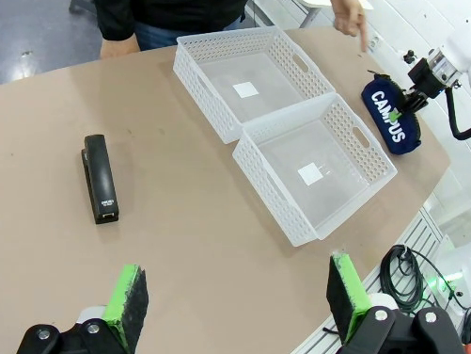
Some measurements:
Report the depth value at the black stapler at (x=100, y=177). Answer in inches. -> roughly 16.6 in
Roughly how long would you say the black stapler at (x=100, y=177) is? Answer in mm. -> roughly 121 mm
